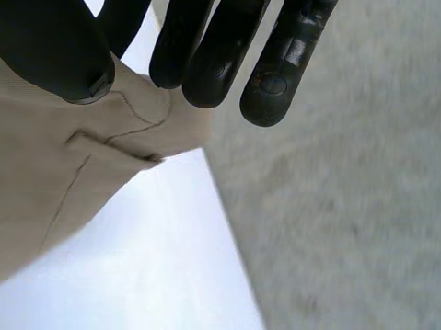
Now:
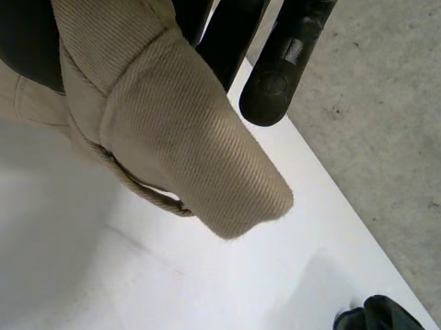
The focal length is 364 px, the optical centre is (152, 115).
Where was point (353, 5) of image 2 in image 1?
[361, 179]
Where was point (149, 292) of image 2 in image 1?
out of view
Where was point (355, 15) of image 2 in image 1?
[360, 192]
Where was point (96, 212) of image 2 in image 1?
out of view
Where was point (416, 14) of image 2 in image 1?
[437, 220]
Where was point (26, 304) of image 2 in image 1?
out of view
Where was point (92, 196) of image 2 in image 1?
out of view
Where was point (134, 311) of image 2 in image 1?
out of view
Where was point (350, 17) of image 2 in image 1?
[353, 192]
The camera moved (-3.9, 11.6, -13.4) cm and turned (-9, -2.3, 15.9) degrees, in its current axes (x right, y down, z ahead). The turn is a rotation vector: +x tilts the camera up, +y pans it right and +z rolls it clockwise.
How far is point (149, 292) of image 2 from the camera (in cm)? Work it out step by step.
Same point in image 1: out of view, so can't triangulate
Depth ≈ 25.8 cm
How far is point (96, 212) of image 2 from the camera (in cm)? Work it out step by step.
Same point in image 1: out of view, so can't triangulate
Depth ≈ 26.8 cm
